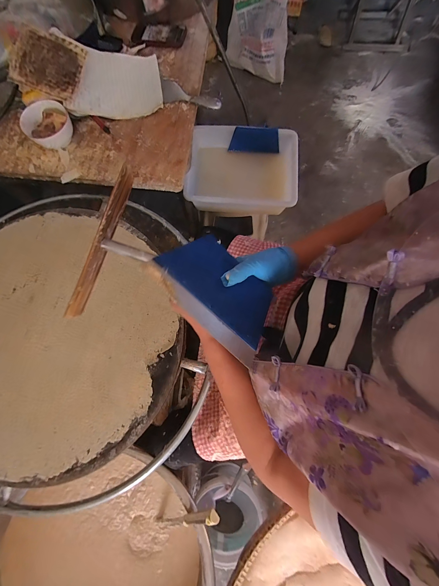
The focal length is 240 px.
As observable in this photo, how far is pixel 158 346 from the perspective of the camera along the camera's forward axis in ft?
1.65

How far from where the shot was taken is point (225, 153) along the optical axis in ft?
2.88

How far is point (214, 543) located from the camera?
2.691 ft

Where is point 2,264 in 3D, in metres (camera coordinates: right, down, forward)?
(-0.503, -0.066, 0.555)

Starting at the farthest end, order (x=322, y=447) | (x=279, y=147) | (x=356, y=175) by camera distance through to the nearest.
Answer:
(x=356, y=175)
(x=279, y=147)
(x=322, y=447)

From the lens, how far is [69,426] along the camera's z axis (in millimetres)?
476

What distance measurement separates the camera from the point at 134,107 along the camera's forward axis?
0.67m

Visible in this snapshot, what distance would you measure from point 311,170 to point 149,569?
1.58 m

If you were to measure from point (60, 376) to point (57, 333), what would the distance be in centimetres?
9.0

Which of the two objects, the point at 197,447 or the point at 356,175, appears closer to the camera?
the point at 197,447

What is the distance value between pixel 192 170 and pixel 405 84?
3.951 feet

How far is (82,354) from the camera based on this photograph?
0.51 m

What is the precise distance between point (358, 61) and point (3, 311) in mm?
1916

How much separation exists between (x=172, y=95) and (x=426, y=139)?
1213mm

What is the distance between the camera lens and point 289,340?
346mm

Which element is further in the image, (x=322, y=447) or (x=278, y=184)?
(x=278, y=184)

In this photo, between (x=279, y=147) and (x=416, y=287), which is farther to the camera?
(x=279, y=147)

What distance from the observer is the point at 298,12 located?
1.37 meters

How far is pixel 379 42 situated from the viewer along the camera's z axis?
1.26 metres

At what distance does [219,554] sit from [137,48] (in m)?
1.62

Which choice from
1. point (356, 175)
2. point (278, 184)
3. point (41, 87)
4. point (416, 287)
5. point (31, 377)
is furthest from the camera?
point (356, 175)

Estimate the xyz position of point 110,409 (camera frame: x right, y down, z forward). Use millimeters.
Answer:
(-218, 234, 480)

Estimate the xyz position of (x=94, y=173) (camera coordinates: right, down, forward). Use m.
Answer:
(-0.327, -0.313, 0.628)
